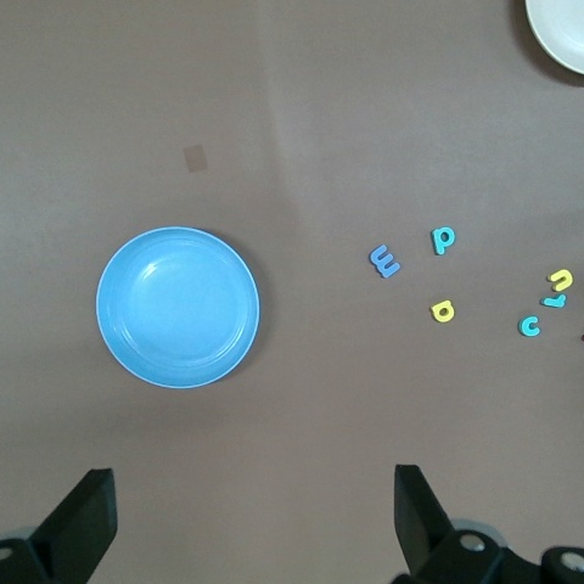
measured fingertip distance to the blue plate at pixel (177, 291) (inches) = 17.6
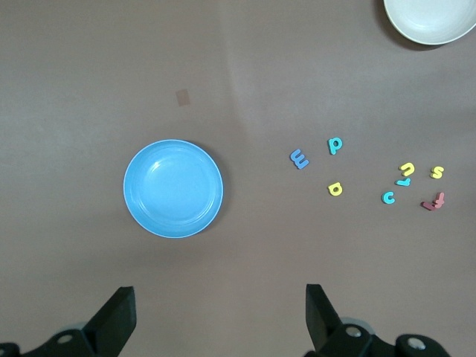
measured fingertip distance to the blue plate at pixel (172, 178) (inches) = 17.6
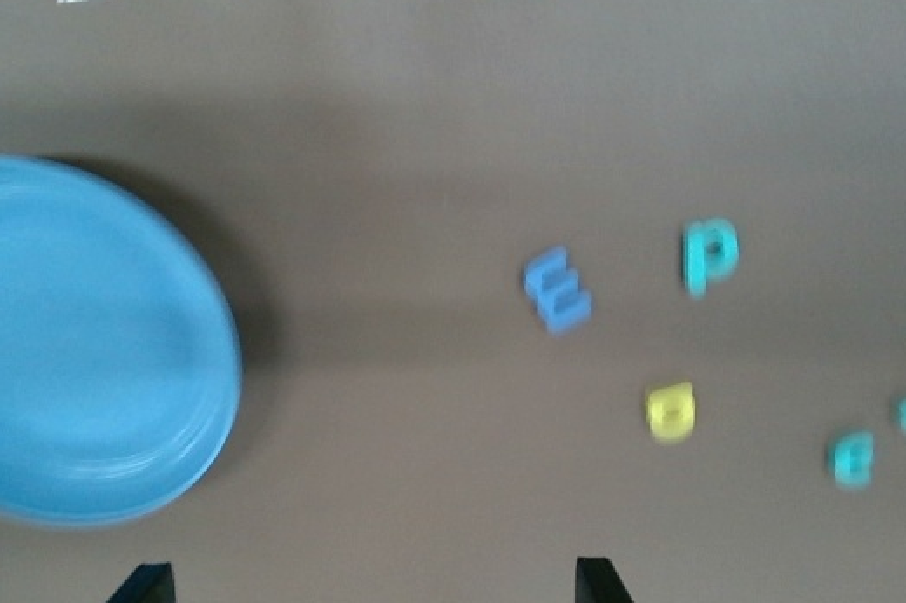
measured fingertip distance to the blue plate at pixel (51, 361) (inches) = 10.5
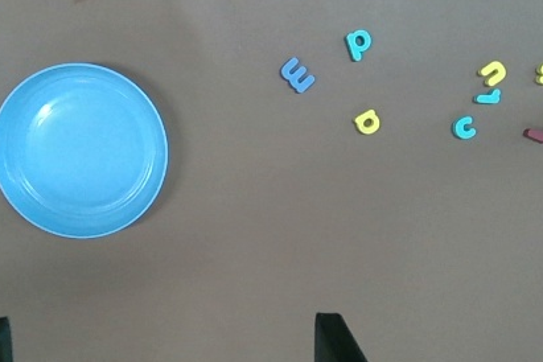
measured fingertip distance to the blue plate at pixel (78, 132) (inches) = 17.5
